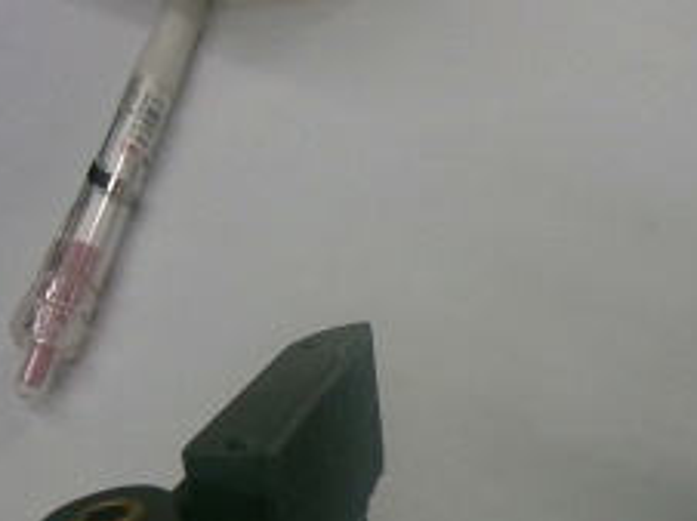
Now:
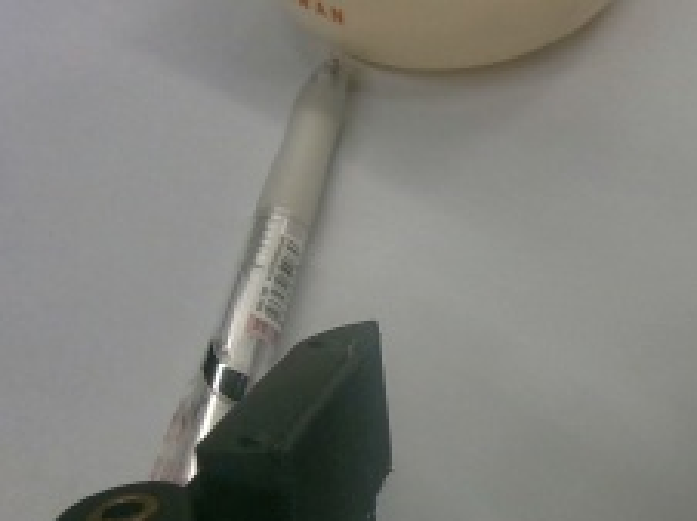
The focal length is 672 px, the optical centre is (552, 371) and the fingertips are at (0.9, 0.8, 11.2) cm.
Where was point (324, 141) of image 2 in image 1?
[185, 39]
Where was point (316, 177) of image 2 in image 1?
[178, 62]
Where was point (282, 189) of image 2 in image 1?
[152, 60]
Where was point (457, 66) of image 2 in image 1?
out of view
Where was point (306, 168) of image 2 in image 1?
[170, 51]
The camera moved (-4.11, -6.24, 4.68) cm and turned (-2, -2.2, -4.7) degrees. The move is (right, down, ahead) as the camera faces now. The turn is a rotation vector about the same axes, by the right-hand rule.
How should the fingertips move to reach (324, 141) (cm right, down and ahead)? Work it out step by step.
In image 1: (185, 39)
Lens distortion: small
With the camera's turn undone = (185, 39) rotated by (2, 2.2, 4.7) degrees = (240, -12)
Shift in y = -12 − 141 = -153 px
Pixels from centre = -12 − 371 = -383 px
Depth = (focal length × move down − pixels from centre × move ahead) / shift = (672 × (-6.24) − (-383) × 4.68) / (-153) = (-4193.28 − (-1792.44)) / (-153) = -2400.84 / (-153) = 15.7 cm
Right of the camera = (x − centre x) × depth / focal length = (324 − 552) × 15.7 / 672 = -5.3 cm
Down from the camera = (y − centre y) × depth / focal length = (141 − 371) × 15.7 / 672 = -5.4 cm
From the fingertips = (right, down, depth) − fingertips = (-5.3, -5.4, 15.7) − (0.9, 0.8, 11.2) = (-6.2, -6.2, 4.5) cm
Is that point where the fingertips would close? no
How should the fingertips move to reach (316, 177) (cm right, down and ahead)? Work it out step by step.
In image 1: (178, 62)
Lens distortion: small
With the camera's turn undone = (178, 62) rotated by (2, 2.2, 4.7) degrees = (232, 11)
Shift in y = 11 − 177 = -166 px
Pixels from centre = 11 − 371 = -360 px
Depth = (focal length × move down − pixels from centre × move ahead) / shift = (672 × (-6.24) − (-360) × 4.68) / (-166) = (-4193.28 − (-1684.8)) / (-166) = -2508.48 / (-166) = 15.1 cm
Right of the camera = (x − centre x) × depth / focal length = (316 − 552) × 15.1 / 672 = -5.3 cm
Down from the camera = (y − centre y) × depth / focal length = (177 − 371) × 15.1 / 672 = -4.4 cm
From the fingertips = (right, down, depth) − fingertips = (-5.3, -4.4, 15.1) − (0.9, 0.8, 11.2) = (-6.2, -5.2, 3.9) cm
Is that point where the fingertips would close? no
